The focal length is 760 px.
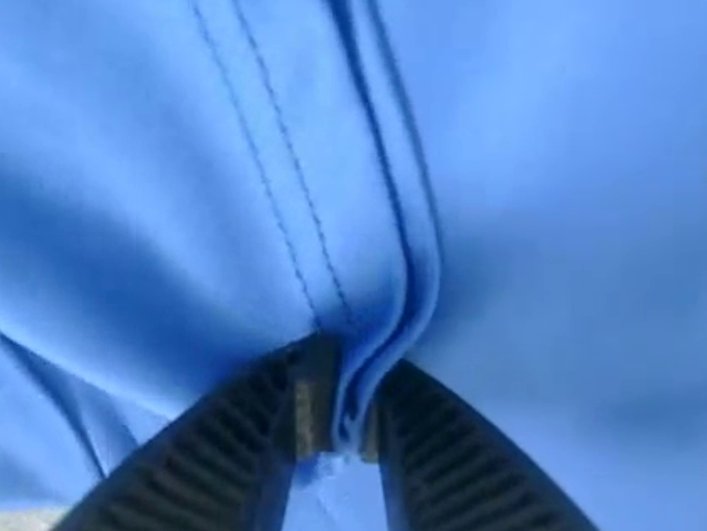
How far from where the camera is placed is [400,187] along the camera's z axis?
0.12 m

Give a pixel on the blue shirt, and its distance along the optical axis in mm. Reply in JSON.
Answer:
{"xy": [597, 170], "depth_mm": 114}

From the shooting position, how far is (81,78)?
11.3 centimetres

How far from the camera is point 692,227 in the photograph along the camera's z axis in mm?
118

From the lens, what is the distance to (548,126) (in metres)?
0.11

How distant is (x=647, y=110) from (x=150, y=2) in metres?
0.07

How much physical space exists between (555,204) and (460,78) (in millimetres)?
26

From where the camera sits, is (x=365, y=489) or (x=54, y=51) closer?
(x=54, y=51)

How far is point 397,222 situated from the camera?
11.9 centimetres

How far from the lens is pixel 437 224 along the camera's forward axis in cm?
12.1

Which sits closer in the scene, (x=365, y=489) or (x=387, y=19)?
(x=387, y=19)

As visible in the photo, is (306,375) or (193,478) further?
(306,375)

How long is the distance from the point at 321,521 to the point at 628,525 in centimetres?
6.2

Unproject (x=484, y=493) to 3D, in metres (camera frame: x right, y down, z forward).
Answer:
(0.016, 0.028, 0.095)

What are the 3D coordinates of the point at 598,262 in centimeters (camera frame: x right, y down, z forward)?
(4.0, 0.0, 12.3)

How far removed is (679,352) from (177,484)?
0.285 feet

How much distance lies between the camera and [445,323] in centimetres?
13.1

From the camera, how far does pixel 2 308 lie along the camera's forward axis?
0.410 feet
